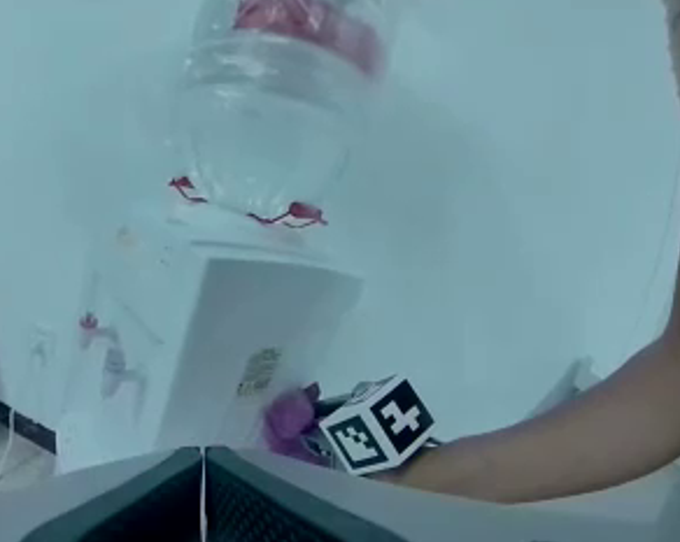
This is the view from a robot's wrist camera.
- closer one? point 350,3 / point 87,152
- Point 350,3.
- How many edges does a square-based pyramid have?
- A square-based pyramid has eight edges.
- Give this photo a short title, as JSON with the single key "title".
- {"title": "Reaching Toward a Water Dispenser"}
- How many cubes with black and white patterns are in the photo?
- There is one patterned cube.
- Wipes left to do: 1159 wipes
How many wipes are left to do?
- There are 1159 wipes left to do.
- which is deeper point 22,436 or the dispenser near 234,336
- Point 22,436.
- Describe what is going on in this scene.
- A person's arm reaches in from the right toward a white water dispenser with a large clear bottle on top. Something soft and purple is at the side of the dispenser, next to a black and white patterned cube near the wrist. The wall behind is pale and plain, and the whole picture has a bluish tint.
